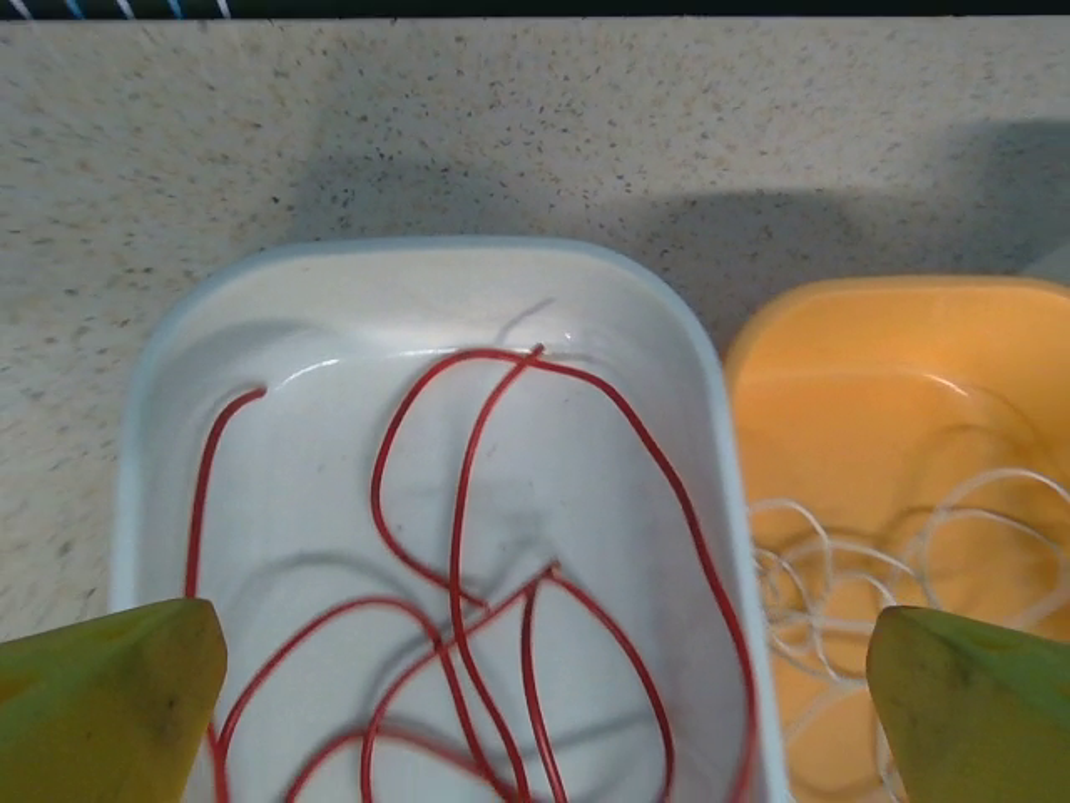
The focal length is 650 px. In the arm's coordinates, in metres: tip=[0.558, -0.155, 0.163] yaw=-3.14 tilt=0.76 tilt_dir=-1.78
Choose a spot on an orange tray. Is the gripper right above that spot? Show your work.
Orange tray: pixel (881, 392)
Where the gripper would land: (465, 604)
Gap right in the picture ≈ 0.168 m
Gap up in the picture ≈ 0.085 m
Picture right, in the arm's axes = (cos(yaw), sin(yaw)) = (cos(-3.14), sin(-3.14)) = (-1.000, -0.002)
Picture up, in the arm's axes = (-sin(yaw), cos(yaw)) = (0.002, -1.000)
Move = gap right × picture right + gap up × picture up = 0.168 × (-1.000, -0.002) + 0.085 × (0.002, -1.000) = (-0.168, -0.085) m
New position = tip + move = (0.558, -0.155) + (-0.168, -0.085) = (0.390, -0.240) m
Length of the move = √((-0.168)² + (-0.085)²) = 0.188 m
Lined up (within 0.02 m)? 0.188 ≥ 0.02, so no
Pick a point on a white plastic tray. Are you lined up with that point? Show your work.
White plastic tray: pixel (331, 325)
Where the gripper would land: (465, 604)
Gap right in the picture ≈ -0.050 m
Gap up in the picture ≈ 0.090 m
Picture right, in the arm's axes = (cos(yaw), sin(yaw)) = (cos(-3.14), sin(-3.14)) = (-1.000, -0.002)
Picture up, in the arm's axes = (-sin(yaw), cos(yaw)) = (0.002, -1.000)
Move = gap right × picture right + gap up × picture up = -0.050 × (-1.000, -0.002) + 0.090 × (0.002, -1.000) = (0.050, -0.090) m
New position = tip + move = (0.558, -0.155) + (0.050, -0.090) = (0.608, -0.245) m
Length of the move = √(0.050² + (-0.090)²) = 0.103 m
Lined up (within 0.02 m)? 0.103 ≥ 0.02, so no
